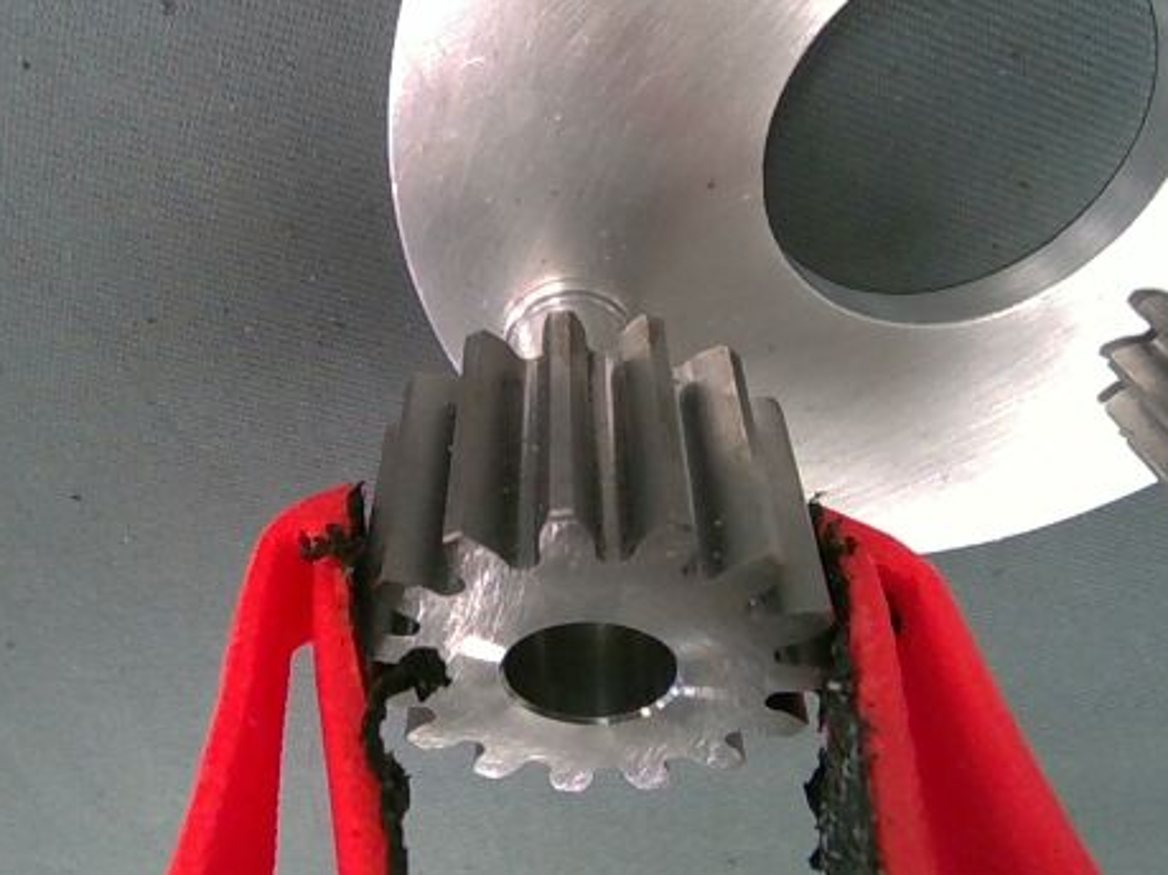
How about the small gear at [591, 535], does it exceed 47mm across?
no
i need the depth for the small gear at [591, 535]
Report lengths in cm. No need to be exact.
Maybe 8cm.
